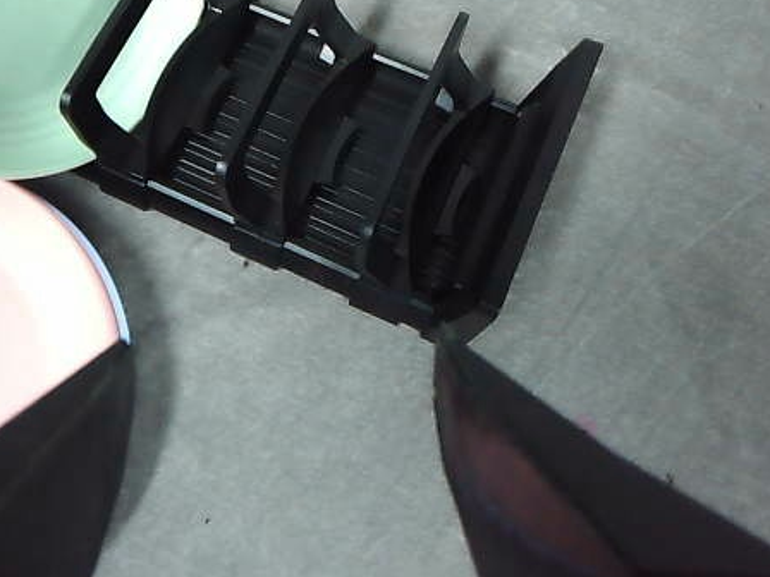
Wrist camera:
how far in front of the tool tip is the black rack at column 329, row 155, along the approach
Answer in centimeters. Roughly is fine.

23

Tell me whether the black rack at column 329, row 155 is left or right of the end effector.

right

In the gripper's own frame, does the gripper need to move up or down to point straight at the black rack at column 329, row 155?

down

